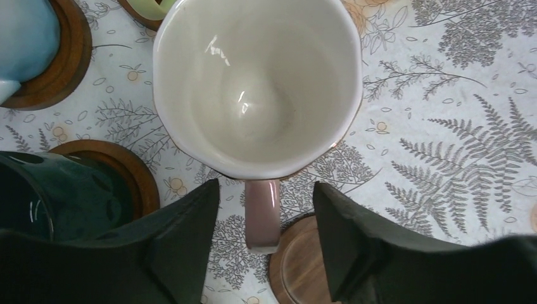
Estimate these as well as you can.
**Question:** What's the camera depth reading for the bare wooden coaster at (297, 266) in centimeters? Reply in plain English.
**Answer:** The estimated depth of the bare wooden coaster at (297, 266) from the camera is 21.6 cm.

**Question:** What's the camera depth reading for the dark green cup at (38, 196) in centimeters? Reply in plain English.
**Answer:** The estimated depth of the dark green cup at (38, 196) from the camera is 13.1 cm.

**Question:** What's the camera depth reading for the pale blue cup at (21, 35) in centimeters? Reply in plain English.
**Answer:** The estimated depth of the pale blue cup at (21, 35) from the camera is 18.3 cm.

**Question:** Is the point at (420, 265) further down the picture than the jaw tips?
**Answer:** Yes.

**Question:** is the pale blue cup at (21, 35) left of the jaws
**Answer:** yes

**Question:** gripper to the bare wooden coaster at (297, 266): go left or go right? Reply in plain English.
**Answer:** With the gripper as reference, the bare wooden coaster at (297, 266) sits to the right.

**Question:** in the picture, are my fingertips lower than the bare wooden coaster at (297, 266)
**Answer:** No.

